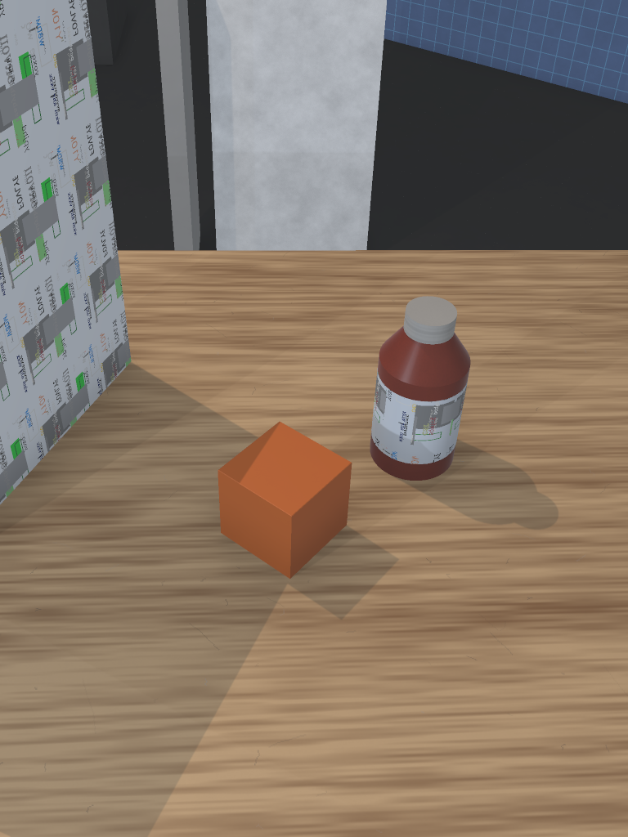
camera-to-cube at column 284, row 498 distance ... 51.5 cm
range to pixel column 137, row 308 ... 73.3 cm
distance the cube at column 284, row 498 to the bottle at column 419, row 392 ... 10.6 cm
